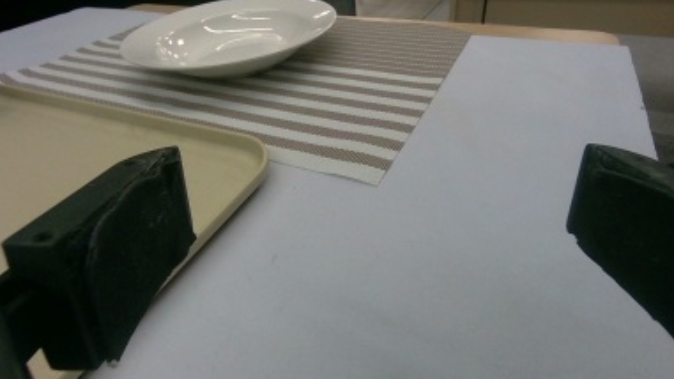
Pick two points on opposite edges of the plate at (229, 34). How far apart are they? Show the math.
Actual size ≈ 19.9 cm
Edges: (121, 53), (335, 22)
Apparent size = √((335 - 121)² + (53 - 22)²) = 216 px
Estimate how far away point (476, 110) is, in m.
0.291
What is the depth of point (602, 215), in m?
0.076
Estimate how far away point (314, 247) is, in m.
0.198
